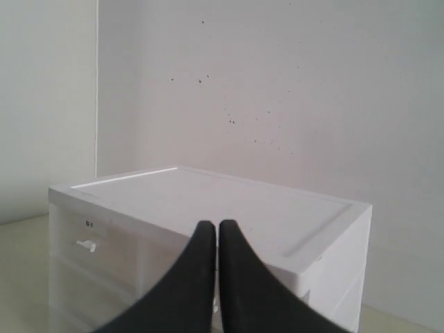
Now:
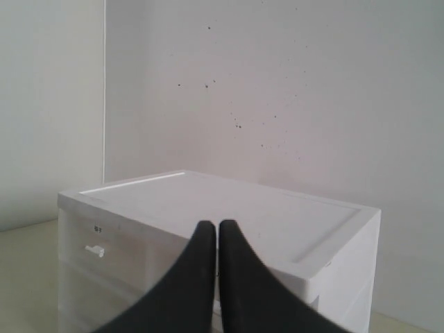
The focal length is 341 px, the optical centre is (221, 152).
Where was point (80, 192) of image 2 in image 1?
[72, 187]
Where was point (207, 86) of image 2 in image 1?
[200, 81]
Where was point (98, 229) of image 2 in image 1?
[90, 224]
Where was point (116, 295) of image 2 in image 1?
[107, 290]
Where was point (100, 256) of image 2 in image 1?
[92, 251]
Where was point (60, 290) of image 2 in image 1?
[51, 285]
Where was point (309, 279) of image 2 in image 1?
[301, 273]
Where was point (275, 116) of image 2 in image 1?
[268, 112]
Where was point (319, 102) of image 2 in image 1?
[312, 98]
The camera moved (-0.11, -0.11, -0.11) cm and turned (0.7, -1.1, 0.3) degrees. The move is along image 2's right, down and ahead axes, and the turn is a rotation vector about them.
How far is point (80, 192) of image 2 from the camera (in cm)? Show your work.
Same point in image 1: (72, 187)
Lens distortion: small
Corrected for the turn = (72, 187) rotated by (-0.7, 1.1, -0.3) degrees = (80, 192)
Disparity in x = 80 - 80 = 0 px, too small to triangulate
Depth by eye ≈ 45.5 cm
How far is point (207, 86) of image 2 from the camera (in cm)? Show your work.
Same point in image 1: (200, 81)
Lens distortion: small
Corrected for the turn = (200, 81) rotated by (-0.7, 1.1, -0.3) degrees = (206, 85)
Disparity in x = 206 - 207 = -1 px, too small to triangulate
Depth by eye ≈ 80.1 cm
